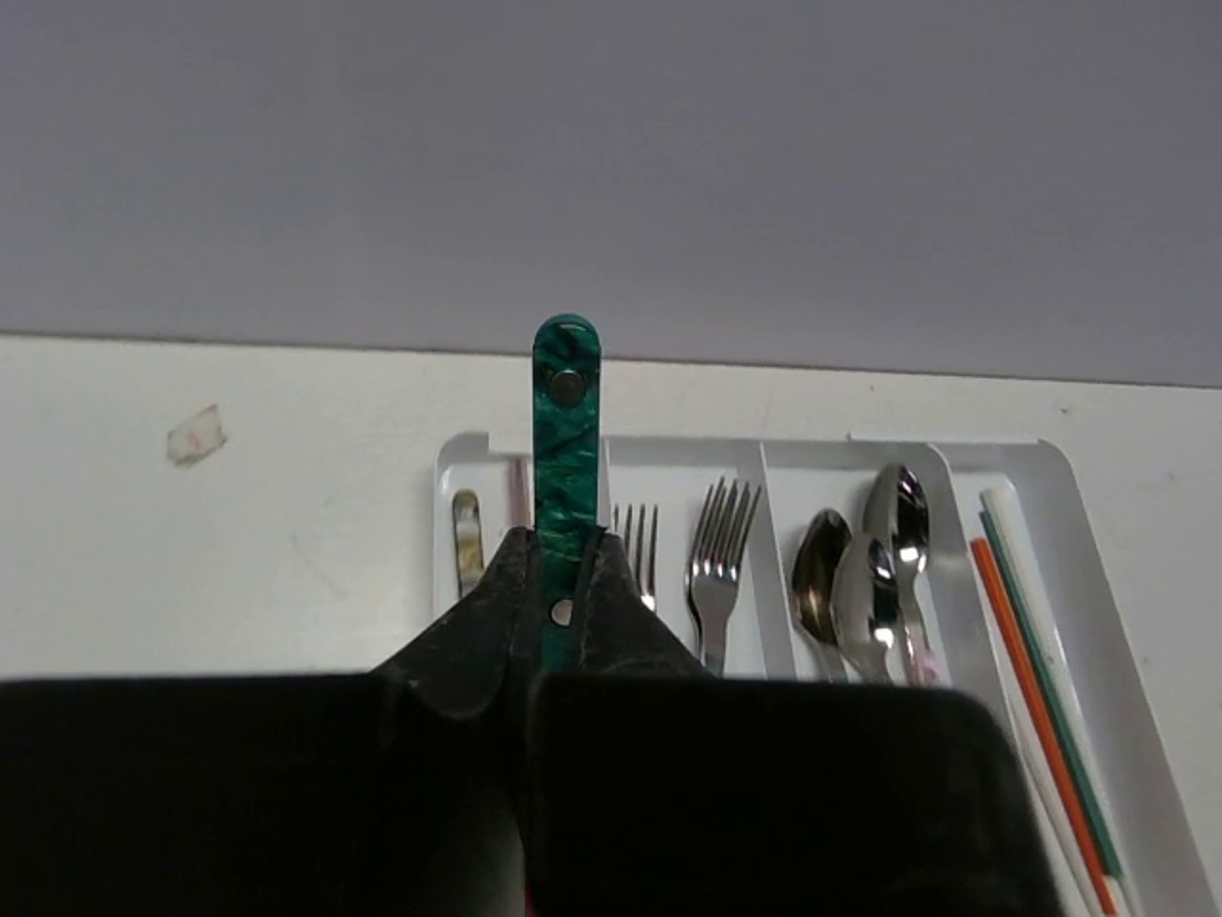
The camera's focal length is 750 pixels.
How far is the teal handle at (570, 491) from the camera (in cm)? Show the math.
Real size: about 1.2 cm
Endpoints: (533, 491), (596, 491)
Size in pixels = 596 - 533 = 63 px
Distance = focal length * real size / size in pixels = 750 * 1.2 / 63 = 14.3 cm
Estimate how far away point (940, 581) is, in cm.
39.1
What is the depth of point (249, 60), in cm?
23.2
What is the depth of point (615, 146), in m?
0.277
